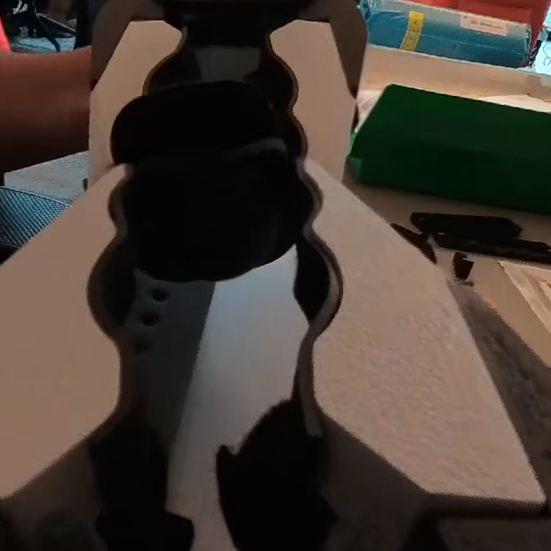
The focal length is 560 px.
Prompt: Figure out whether the spot at (314, 399) or the spot at (81, 115) is nearer the camera.
Response: The spot at (314, 399)

Prompt: distance camera the spot at (1, 517)
Response: 62mm

Prompt: For this photo, is the spot at (205, 132) or the spot at (417, 291) closer to the camera?
Response: The spot at (417, 291)

